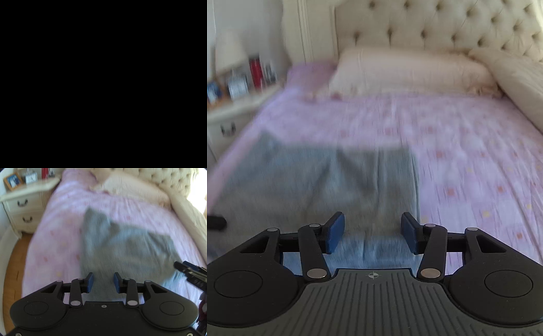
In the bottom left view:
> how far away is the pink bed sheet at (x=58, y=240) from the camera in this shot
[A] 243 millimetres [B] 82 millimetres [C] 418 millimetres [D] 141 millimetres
[A] 243 millimetres
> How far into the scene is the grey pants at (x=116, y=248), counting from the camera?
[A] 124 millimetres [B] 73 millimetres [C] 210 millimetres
[C] 210 millimetres
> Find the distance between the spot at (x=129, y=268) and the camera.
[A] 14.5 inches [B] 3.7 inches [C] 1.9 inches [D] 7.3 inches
[D] 7.3 inches
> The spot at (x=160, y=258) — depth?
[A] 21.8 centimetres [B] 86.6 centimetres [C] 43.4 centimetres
[A] 21.8 centimetres
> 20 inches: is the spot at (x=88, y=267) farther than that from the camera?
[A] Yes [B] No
[B] No
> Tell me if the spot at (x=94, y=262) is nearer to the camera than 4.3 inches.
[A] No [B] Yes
[A] No
